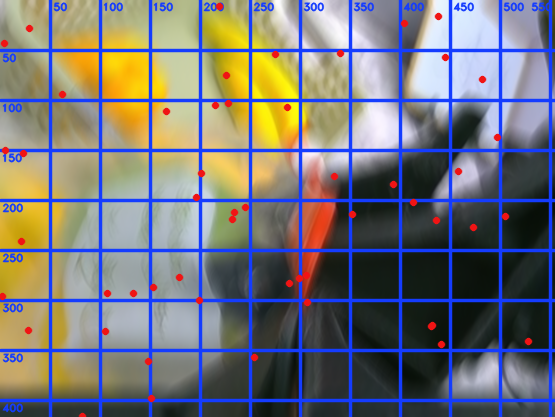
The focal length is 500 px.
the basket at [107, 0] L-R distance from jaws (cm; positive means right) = -15.6
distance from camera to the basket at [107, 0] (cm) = 37.2
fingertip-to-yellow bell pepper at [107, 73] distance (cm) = 24.4
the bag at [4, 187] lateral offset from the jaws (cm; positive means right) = -10.1
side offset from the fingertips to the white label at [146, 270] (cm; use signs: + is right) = -4.6
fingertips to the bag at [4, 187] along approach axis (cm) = 4.1
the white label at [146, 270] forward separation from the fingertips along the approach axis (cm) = 0.6
